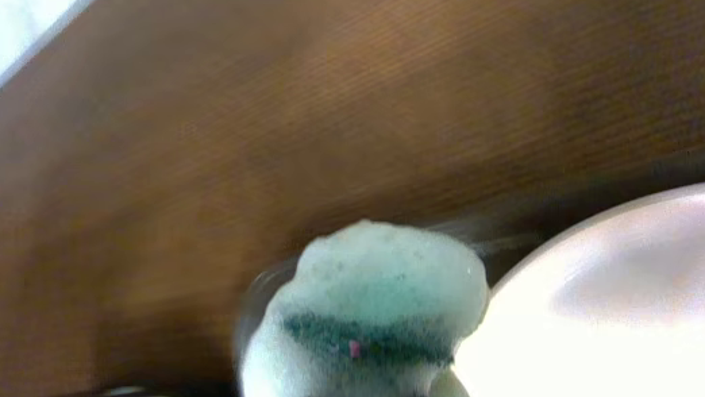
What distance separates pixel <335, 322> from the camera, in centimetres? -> 8.6cm
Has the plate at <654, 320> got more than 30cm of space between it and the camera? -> no
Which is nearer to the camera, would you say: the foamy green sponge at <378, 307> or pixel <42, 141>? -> the foamy green sponge at <378, 307>
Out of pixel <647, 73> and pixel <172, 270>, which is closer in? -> pixel <647, 73>
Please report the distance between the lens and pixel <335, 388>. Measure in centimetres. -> 7.2cm
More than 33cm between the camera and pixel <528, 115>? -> no
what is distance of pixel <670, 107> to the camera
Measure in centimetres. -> 12.7cm
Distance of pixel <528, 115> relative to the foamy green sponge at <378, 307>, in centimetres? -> 9.8cm
